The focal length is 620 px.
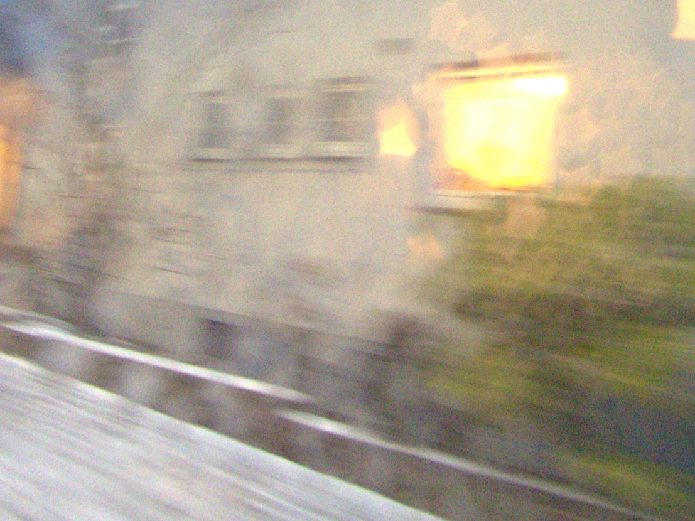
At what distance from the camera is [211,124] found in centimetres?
770

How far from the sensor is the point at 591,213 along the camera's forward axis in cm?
319

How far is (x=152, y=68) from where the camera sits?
27.6ft

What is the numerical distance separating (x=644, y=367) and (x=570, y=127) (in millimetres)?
2689

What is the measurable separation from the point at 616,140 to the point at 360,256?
256cm

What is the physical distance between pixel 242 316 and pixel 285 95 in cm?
246

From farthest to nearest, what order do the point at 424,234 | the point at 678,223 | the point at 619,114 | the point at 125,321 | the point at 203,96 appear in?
the point at 125,321
the point at 203,96
the point at 424,234
the point at 619,114
the point at 678,223

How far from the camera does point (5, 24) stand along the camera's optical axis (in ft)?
20.2

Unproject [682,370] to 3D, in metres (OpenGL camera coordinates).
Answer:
(1.51, -0.47, -2.80)

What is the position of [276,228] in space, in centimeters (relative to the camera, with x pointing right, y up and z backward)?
(-79, 34, -688)

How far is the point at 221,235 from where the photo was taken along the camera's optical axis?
7.37 meters

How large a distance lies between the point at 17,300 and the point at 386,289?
3.91 m

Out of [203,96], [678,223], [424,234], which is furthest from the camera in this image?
[203,96]

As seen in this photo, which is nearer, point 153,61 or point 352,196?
point 352,196

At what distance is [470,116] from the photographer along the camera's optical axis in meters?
5.78

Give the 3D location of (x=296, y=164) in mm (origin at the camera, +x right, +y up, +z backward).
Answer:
(-555, 1000, -6668)

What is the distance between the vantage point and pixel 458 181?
18.7ft

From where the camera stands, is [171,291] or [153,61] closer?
[171,291]

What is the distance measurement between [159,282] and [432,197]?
3.98 meters

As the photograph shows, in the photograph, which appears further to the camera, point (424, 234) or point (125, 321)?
point (125, 321)

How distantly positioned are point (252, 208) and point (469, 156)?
2624 millimetres

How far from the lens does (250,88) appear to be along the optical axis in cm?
720

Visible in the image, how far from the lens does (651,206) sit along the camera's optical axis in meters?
3.19
